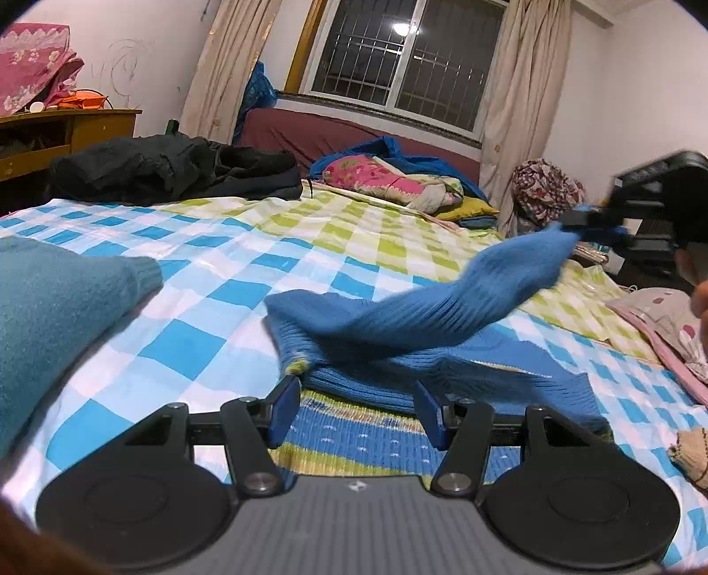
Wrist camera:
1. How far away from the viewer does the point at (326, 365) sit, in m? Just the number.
0.243
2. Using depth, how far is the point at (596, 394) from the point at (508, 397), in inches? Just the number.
8.3
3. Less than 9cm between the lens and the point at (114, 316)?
no
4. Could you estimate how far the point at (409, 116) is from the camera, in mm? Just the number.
2003
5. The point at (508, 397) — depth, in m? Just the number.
0.284
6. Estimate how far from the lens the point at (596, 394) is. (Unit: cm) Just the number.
36.2
